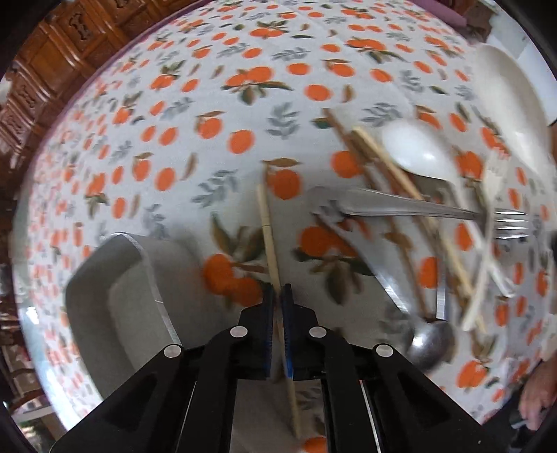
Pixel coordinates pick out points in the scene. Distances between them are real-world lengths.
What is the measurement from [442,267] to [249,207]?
0.14 m

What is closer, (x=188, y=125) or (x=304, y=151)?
(x=304, y=151)

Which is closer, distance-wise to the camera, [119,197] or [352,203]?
[352,203]

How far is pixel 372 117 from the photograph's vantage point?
13.5 centimetres

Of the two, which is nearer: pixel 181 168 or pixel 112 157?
pixel 181 168

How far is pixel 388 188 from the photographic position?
12.7 centimetres

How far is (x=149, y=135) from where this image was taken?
0.551 feet

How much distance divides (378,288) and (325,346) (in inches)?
2.72

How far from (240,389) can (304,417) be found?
0.176ft

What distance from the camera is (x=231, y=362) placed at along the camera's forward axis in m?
0.07

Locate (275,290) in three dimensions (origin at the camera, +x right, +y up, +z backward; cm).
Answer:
(-0.2, -3.3, -13.0)

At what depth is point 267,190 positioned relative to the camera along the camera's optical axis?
0.460 feet

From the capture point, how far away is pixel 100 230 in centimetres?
16.5

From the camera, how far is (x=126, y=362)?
135 millimetres

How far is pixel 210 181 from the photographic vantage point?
0.15 metres

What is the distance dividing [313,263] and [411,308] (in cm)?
7.4

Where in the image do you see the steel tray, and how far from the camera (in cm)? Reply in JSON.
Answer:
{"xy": [104, 279], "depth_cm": 13.0}

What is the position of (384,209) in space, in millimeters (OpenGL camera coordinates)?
(68, 18, -125)
